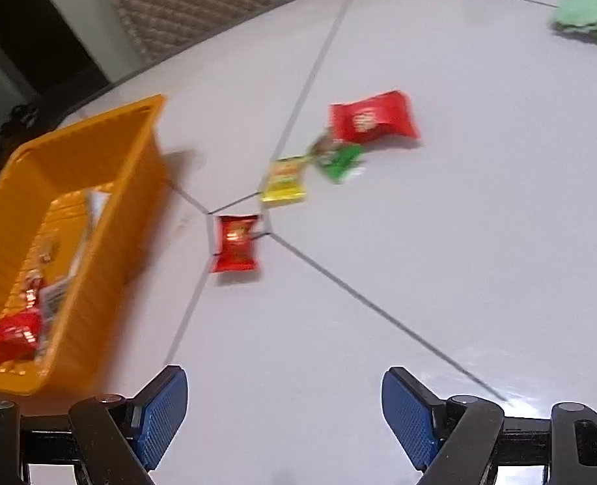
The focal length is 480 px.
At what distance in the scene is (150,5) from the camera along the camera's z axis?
1.081 metres

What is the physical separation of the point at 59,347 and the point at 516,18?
48.5 cm

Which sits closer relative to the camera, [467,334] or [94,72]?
[467,334]

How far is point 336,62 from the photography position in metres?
0.459

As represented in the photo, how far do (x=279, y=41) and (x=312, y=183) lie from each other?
0.255 meters

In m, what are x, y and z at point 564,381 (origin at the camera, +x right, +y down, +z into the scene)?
(0.137, 0.070, 0.216)

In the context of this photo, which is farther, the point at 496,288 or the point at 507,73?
the point at 507,73

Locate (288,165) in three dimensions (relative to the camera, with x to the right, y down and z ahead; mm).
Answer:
(-7, -59, 369)

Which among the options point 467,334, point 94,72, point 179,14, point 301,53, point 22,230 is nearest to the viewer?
point 467,334

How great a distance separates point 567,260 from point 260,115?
0.303 m

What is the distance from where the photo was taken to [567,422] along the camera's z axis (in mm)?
77

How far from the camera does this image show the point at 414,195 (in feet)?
1.066

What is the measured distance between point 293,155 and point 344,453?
24.2 centimetres

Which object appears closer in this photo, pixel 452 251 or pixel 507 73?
pixel 452 251

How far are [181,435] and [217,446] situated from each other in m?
0.027

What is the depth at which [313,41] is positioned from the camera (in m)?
0.505

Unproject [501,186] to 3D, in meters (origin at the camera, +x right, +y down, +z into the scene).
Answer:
(0.135, -0.038, 0.303)

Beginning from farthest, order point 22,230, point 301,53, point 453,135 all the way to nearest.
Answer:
point 301,53
point 22,230
point 453,135

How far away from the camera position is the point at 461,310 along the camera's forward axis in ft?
0.863

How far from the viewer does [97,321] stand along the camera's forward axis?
324 millimetres

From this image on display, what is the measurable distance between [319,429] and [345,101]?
11.12 inches

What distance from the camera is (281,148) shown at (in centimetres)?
40.7

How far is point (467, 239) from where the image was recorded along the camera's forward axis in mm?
289
